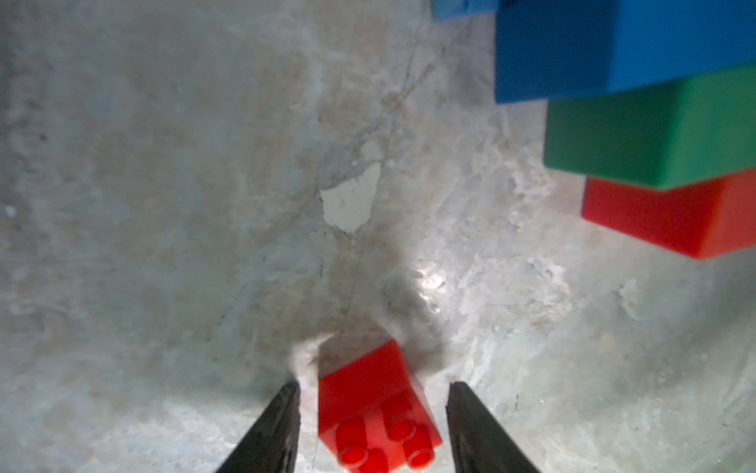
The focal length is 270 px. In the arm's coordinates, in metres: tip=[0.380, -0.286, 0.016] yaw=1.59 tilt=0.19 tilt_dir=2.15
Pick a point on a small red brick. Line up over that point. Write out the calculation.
Small red brick: pixel (376, 413)
Going straight down, the gripper lands at: (373, 391)
Gap right in the picture ≈ -0.001 m
Gap up in the picture ≈ 0.006 m (measured parallel to the ground, though from here the point appears below the landing spot)
Picture right, in the arm's axes = (cos(yaw), sin(yaw)) = (cos(1.59), sin(1.59)) = (-0.019, 1.000)
Picture up, in the arm's axes = (-sin(yaw), cos(yaw)) = (-1.000, -0.019)
Move = gap right × picture right + gap up × picture up = -0.001 × (-0.019, 1.000) + 0.006 × (-1.000, -0.019) = (-0.006, -0.001) m
Target = tip + move = (0.380, -0.286) + (-0.006, -0.001) = (0.374, -0.287) m
Length of the move = √((-0.006)² + (-0.001)²) = 0.006 m
Lined up before the move (within 0.02 m)? 0.006 < 0.02, so yes
